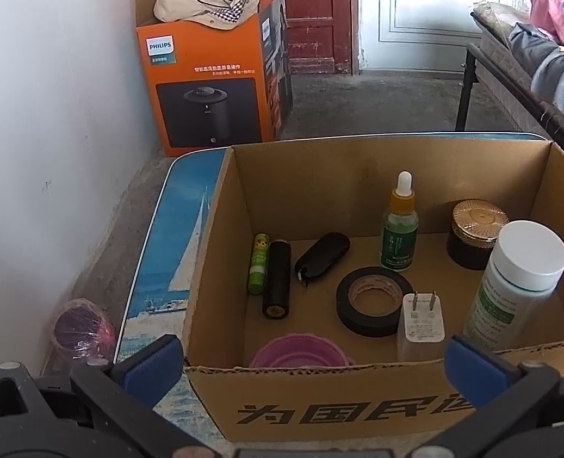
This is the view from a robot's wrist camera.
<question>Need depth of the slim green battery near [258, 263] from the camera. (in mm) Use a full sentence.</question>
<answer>From where the picture was taken, the slim green battery near [258, 263] is about 373 mm away.</answer>
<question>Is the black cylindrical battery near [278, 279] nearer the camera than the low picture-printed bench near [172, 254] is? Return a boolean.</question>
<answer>True</answer>
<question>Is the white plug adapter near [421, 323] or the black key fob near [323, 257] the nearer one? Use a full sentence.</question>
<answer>Depth-wise, of the white plug adapter near [421, 323] and the black key fob near [323, 257], the nearer is the white plug adapter.</answer>
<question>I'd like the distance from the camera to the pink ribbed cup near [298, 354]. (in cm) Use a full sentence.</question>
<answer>Along the camera's viewing axis, the pink ribbed cup near [298, 354] is 29.5 cm out.</answer>
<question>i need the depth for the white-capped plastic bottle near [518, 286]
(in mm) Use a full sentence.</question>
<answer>Measured from the camera, the white-capped plastic bottle near [518, 286] is 230 mm away.</answer>
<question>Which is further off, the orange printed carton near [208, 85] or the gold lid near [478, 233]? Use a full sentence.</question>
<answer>From the camera's viewpoint, the farther of the orange printed carton near [208, 85] and the gold lid near [478, 233] is the orange printed carton.</answer>
